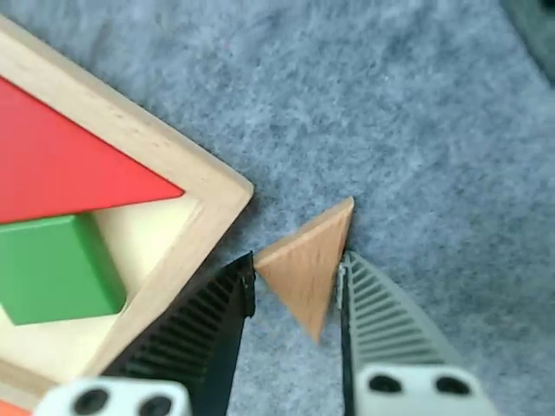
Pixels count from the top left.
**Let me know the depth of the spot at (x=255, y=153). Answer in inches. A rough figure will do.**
4 inches

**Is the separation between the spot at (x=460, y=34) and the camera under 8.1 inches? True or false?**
true

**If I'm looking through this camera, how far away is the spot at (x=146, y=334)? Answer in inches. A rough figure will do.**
4 inches

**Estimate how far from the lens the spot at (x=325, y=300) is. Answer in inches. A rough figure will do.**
5 inches

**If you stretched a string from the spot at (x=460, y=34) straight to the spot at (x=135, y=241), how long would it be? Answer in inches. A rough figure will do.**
4 inches

